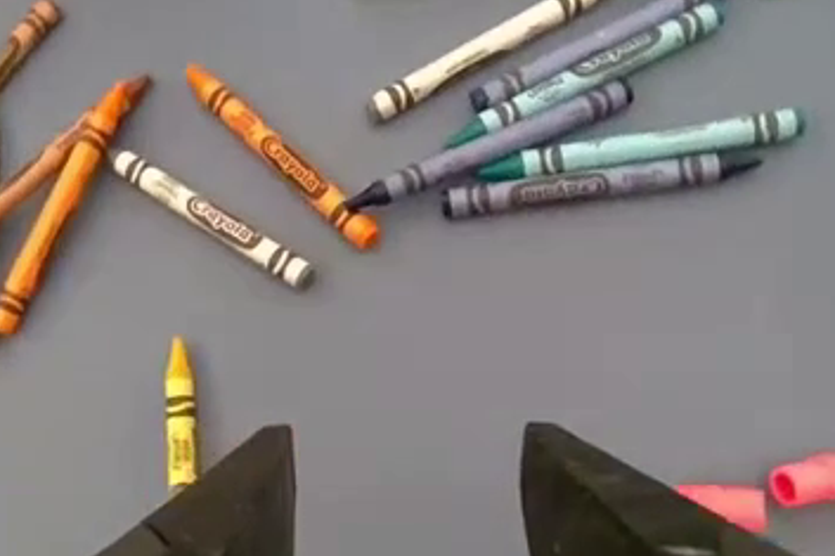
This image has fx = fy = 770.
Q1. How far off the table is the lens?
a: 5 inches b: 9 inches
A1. b

